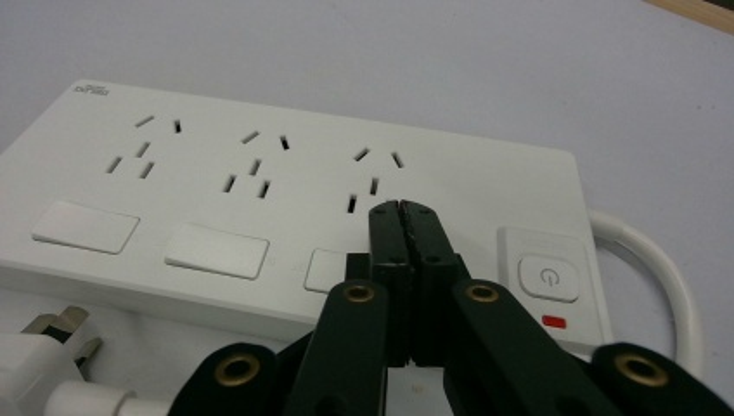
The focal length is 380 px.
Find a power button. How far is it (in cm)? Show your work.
Position in the image: (546, 278)
Edges: (520, 274), (579, 282)
Apparent size = √((579 - 520)² + (282 - 274)²) = 60 px
Physical size ≈ 1.8 cm
Depth = focal length · physical size / apparent size = 380 · 1.8 / 60 = 11.4 cm
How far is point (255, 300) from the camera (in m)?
0.108
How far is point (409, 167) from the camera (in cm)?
13.9
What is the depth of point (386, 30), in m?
0.235
